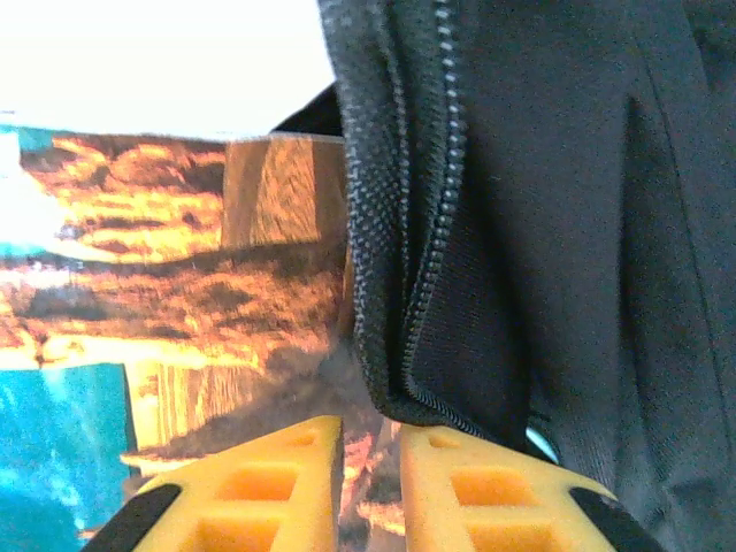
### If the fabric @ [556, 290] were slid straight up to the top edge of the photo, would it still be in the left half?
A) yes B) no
B)

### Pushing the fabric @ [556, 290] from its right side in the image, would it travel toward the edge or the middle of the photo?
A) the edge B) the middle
B)

